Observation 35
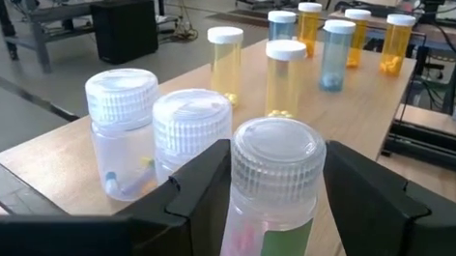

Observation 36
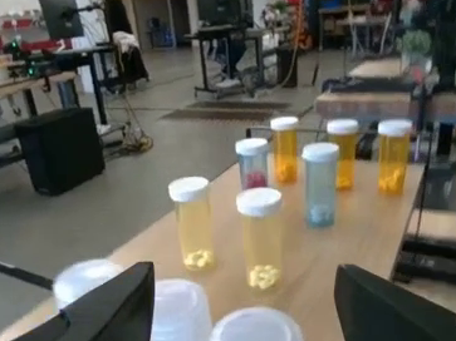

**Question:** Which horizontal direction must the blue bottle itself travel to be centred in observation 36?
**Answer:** Left

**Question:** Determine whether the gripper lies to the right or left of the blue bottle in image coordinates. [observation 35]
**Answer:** Left

